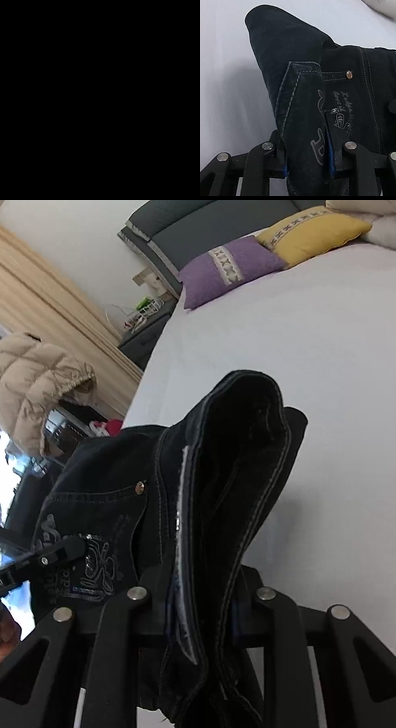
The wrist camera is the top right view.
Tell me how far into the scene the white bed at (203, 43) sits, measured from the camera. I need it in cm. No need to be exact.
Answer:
23 cm
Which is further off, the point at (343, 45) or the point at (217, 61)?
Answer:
the point at (343, 45)
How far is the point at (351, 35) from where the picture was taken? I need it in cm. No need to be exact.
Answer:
47 cm
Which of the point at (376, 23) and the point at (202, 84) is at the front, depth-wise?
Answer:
the point at (202, 84)
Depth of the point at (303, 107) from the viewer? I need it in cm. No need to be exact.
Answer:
9 cm
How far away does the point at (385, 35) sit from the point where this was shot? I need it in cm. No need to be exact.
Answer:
69 cm
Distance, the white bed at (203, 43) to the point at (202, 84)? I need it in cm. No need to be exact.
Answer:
9 cm
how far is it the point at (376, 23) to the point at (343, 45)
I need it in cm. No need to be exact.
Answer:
50 cm
